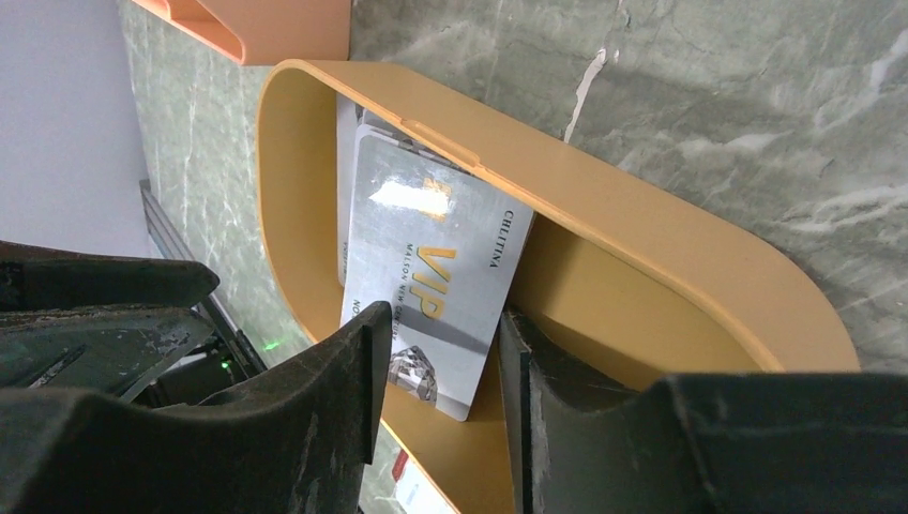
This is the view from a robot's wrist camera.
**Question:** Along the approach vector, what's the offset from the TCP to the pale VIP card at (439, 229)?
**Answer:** 0.009 meters.

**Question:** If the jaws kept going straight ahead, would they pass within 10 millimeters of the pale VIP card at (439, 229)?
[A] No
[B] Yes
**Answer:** A

